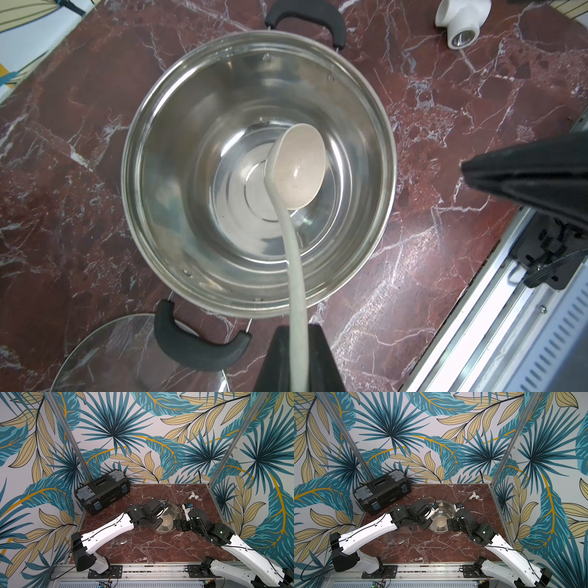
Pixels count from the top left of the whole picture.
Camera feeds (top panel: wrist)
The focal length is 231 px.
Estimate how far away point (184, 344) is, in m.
0.192
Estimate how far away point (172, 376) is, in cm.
30.3
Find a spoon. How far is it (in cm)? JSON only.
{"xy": [295, 266], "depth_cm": 11.3}
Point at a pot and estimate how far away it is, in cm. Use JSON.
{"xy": [168, 198], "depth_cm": 25.2}
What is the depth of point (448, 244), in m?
0.320
